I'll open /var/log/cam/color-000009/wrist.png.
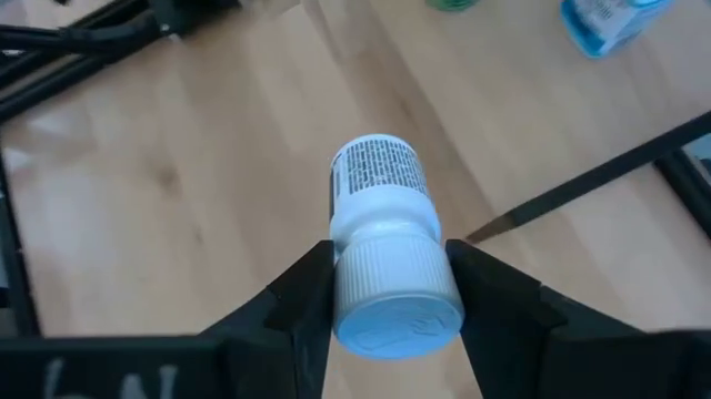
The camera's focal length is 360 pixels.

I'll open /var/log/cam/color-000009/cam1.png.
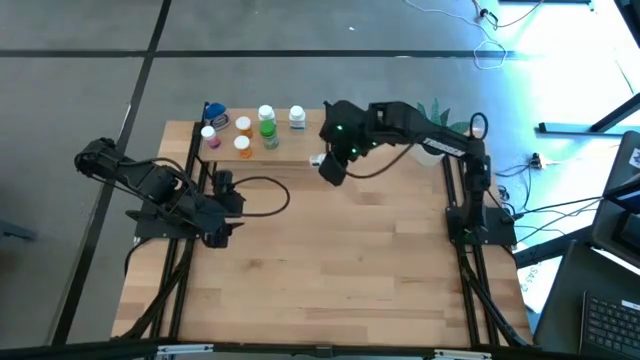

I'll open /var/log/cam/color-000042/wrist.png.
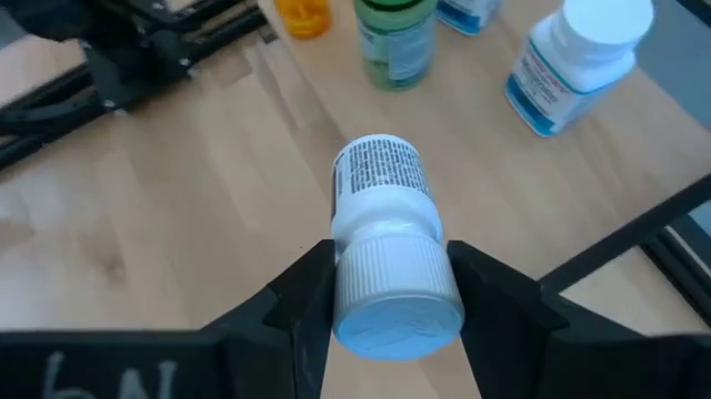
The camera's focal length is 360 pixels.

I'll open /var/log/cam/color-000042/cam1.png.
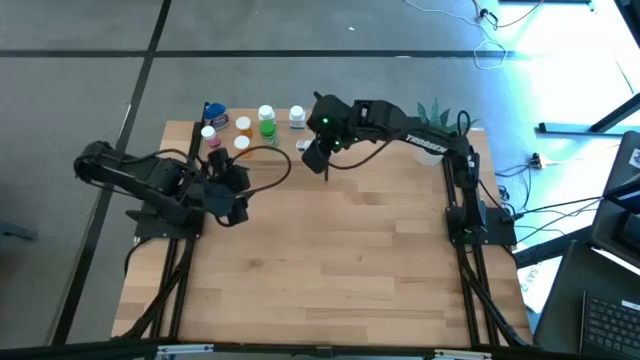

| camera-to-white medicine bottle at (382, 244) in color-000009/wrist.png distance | 9 cm |
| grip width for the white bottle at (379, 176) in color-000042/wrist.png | 3 cm |
